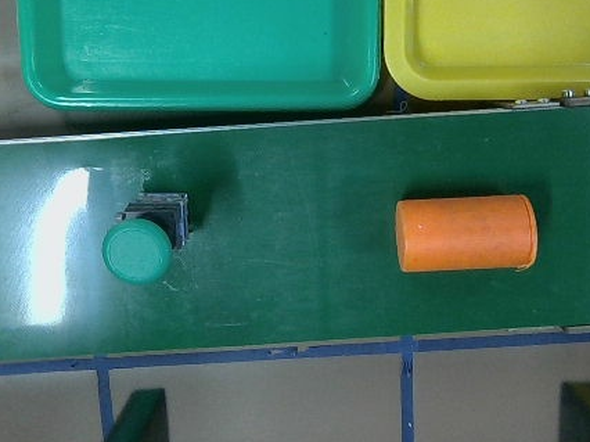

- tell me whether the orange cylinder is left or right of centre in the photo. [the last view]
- right
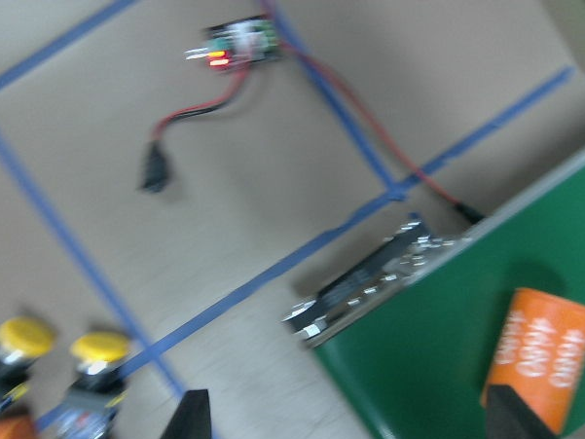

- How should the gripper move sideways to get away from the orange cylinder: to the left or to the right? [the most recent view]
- left
